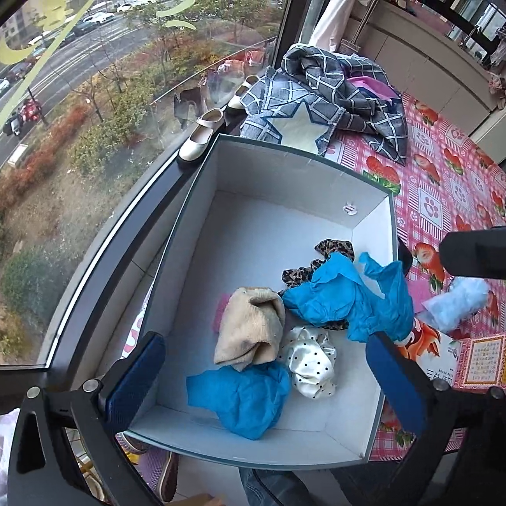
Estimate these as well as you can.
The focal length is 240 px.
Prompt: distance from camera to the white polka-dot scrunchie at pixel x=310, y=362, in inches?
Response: Estimated at 8.1 inches.

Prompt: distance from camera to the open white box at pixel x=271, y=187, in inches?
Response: Estimated at 11.2 inches.

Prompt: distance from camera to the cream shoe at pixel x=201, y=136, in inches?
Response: Estimated at 28.0 inches.

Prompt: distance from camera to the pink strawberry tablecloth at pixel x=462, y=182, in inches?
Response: Estimated at 17.7 inches.

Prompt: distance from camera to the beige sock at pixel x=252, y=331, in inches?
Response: Estimated at 7.1 inches.

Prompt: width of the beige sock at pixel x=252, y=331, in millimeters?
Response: Around 55 millimeters, I'd say.

